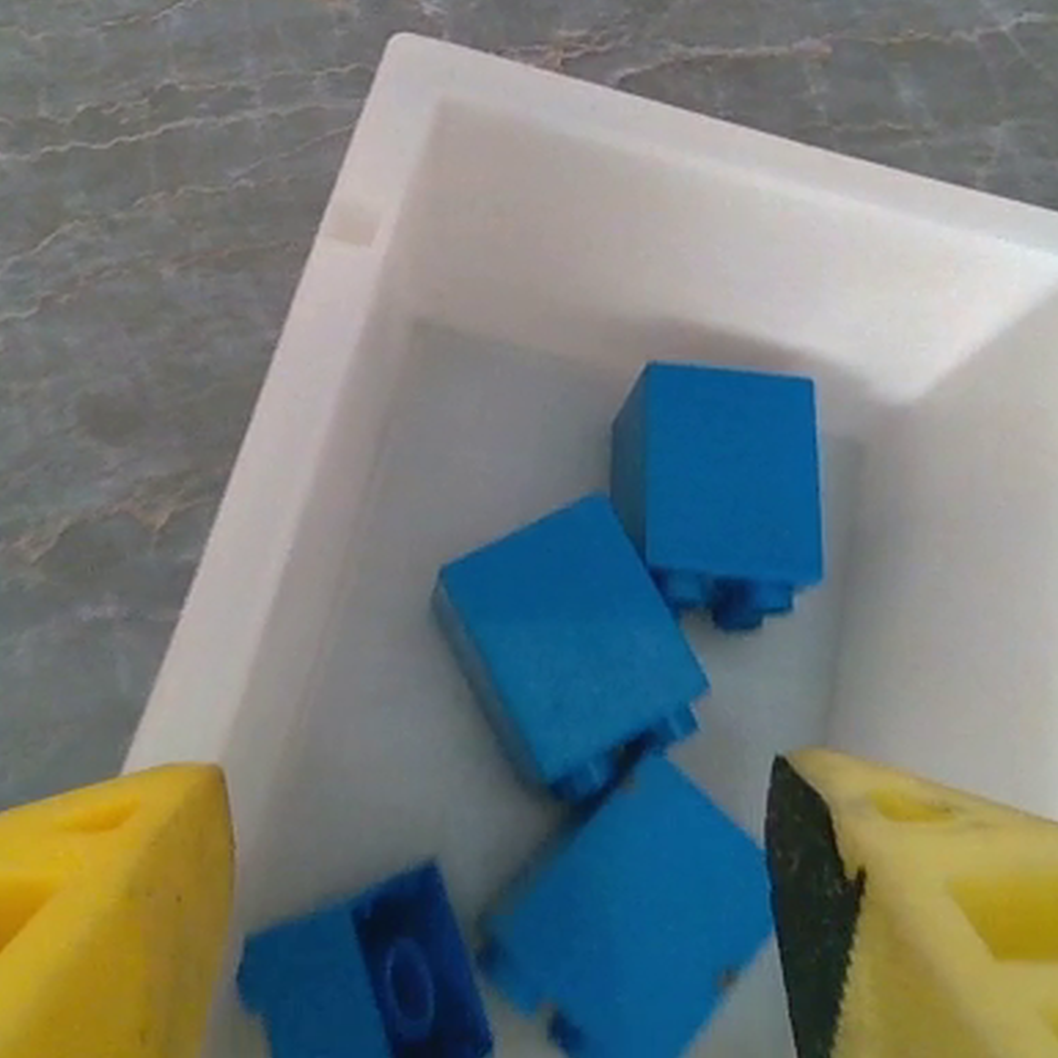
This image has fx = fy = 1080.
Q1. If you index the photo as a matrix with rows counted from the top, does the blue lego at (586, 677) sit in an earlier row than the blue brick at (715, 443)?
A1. no

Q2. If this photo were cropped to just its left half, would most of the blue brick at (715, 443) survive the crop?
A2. no

